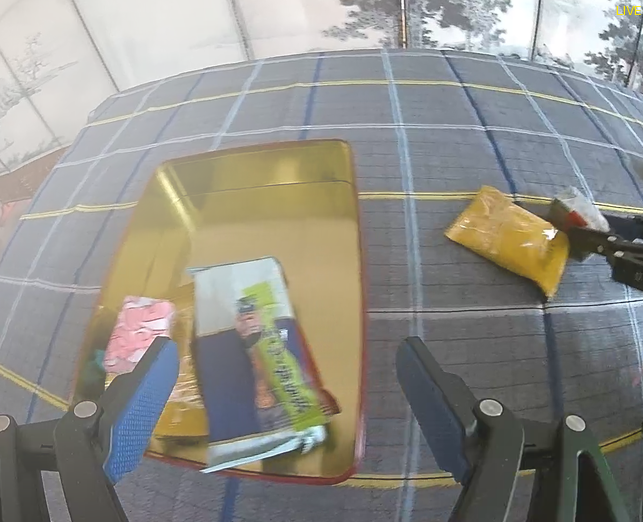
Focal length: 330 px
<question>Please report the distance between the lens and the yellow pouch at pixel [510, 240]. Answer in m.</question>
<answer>About 0.223 metres</answer>
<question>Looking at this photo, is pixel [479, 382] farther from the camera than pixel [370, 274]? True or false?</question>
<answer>False</answer>
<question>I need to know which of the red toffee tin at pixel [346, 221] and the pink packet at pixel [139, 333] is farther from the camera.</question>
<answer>The red toffee tin</answer>
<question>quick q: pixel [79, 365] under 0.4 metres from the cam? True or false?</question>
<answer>True</answer>
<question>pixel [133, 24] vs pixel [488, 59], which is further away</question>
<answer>Pixel [133, 24]</answer>
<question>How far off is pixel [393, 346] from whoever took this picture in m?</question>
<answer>About 0.204 metres</answer>
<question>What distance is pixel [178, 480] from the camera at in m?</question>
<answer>About 0.163 metres</answer>
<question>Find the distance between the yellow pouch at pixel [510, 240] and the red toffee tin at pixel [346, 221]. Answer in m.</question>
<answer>About 0.132 metres</answer>
